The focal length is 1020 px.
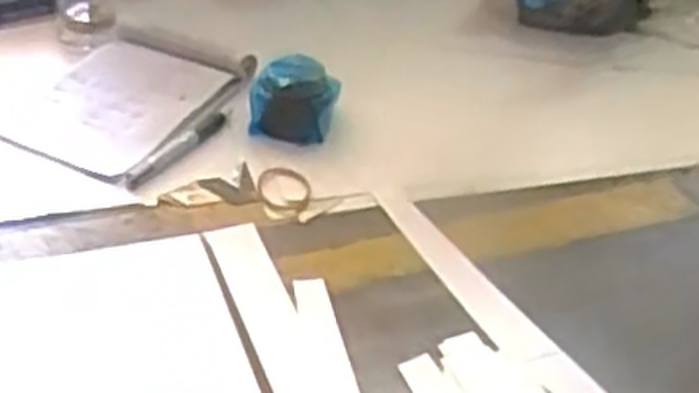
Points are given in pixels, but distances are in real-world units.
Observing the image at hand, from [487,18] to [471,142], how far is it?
0.281 meters

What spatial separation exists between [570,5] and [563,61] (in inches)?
2.53

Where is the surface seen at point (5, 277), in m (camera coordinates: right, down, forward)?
(-0.251, 0.059, 0.725)

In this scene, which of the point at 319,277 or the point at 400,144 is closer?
the point at 319,277

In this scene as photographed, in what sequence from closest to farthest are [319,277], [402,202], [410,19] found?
1. [319,277]
2. [402,202]
3. [410,19]

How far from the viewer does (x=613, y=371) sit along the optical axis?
649mm

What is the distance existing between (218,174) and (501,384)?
0.301 metres

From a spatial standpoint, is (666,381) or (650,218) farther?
(650,218)

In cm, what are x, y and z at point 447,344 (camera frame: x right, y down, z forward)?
(6.1, 9.3, 64.8)

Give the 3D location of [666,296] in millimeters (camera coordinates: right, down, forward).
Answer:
(210, 67, 702)

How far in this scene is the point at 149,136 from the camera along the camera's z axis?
2.818ft

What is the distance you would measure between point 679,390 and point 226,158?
384 millimetres

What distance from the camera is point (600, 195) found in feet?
2.643

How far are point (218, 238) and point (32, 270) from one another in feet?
0.452

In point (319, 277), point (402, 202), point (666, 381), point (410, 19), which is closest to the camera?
point (666, 381)

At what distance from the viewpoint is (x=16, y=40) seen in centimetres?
107.3

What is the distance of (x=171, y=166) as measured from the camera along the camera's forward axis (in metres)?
0.825

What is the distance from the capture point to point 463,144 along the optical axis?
2.847ft

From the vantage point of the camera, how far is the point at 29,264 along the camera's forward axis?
2.379ft

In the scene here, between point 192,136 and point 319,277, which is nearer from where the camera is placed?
point 319,277

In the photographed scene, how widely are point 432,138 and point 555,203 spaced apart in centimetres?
12.8

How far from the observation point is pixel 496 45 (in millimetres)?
1042

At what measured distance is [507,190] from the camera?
81.7 cm
